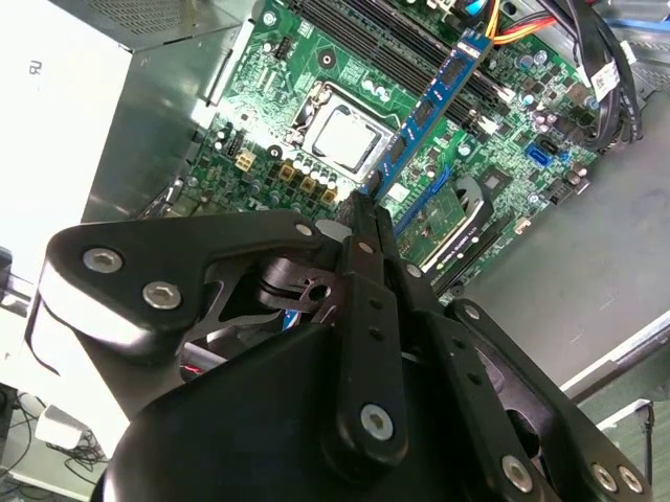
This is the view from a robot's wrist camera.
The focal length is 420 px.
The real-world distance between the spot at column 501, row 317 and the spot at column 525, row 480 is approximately 25.2 centimeters.
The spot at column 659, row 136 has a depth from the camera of 25.1 centimeters.
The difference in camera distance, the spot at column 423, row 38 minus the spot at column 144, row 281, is 18.0 centimeters.
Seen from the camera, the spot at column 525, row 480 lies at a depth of 6.5 centimeters.
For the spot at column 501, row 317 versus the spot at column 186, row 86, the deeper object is the spot at column 501, row 317.
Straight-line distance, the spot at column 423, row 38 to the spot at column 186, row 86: 14.5 centimeters.
